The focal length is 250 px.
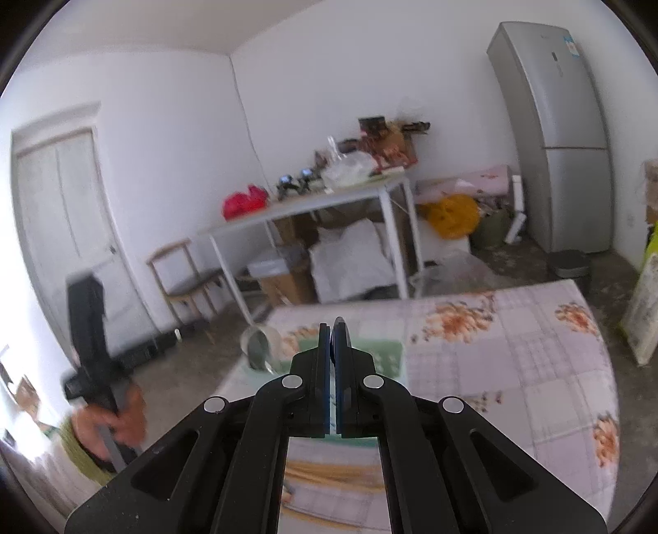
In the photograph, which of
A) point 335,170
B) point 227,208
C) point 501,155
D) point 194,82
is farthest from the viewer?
point 194,82

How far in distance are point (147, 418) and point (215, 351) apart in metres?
0.663

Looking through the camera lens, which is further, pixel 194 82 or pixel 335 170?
pixel 194 82

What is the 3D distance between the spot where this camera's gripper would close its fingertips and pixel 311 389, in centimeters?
5.3

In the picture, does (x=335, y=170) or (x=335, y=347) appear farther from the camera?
(x=335, y=170)

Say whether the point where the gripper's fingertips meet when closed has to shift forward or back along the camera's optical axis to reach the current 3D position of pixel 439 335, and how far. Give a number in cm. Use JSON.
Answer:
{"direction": "forward", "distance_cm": 30.0}

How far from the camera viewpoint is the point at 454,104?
1557mm

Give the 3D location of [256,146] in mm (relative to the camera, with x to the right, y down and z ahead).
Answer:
(-884, -1378, 2466)

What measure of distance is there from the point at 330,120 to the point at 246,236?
1.368 m

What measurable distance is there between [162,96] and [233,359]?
231.5cm

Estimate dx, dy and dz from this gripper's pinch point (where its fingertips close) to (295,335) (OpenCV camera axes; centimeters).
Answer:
(-9.5, 11.2, 42.4)

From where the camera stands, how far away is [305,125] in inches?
84.48

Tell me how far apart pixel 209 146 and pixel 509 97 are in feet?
8.633

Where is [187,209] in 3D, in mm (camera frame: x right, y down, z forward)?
(-1263, -513, 1831)

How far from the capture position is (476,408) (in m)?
0.266

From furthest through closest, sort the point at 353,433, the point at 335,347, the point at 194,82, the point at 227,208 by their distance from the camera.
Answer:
the point at 194,82
the point at 227,208
the point at 335,347
the point at 353,433

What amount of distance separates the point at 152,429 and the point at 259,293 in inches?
56.45

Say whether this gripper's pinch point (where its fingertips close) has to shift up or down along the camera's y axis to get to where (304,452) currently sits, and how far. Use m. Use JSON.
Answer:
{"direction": "down", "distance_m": 0.213}

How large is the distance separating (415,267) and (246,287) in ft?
4.691

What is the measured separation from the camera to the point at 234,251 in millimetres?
2223

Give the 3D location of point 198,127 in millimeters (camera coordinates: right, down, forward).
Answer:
(-1320, -1364, 1869)

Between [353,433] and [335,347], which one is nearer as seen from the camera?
[353,433]

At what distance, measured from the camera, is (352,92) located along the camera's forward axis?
1837 millimetres

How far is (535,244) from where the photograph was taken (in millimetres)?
1518

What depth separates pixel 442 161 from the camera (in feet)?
5.983

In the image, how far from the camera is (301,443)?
0.964ft

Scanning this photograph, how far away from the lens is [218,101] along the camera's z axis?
6.635 feet
